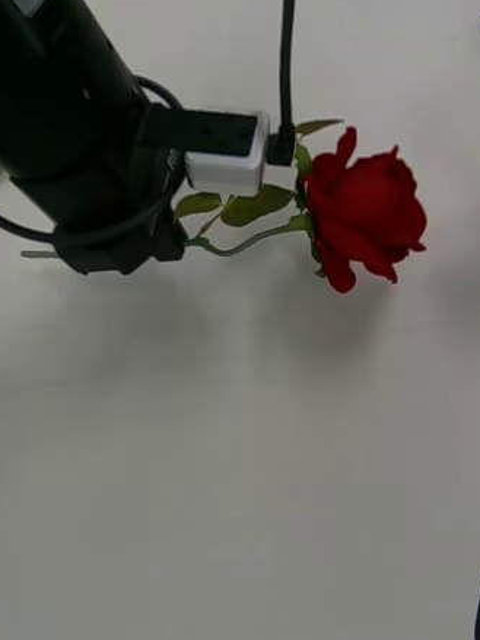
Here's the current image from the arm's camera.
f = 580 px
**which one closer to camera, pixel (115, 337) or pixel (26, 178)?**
pixel (26, 178)

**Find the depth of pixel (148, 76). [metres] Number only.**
0.548

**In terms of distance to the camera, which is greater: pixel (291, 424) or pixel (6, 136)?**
pixel (291, 424)

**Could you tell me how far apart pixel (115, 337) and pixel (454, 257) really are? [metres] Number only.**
0.252

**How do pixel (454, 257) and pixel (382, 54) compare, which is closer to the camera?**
pixel (454, 257)

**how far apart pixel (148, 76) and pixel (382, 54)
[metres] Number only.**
0.221

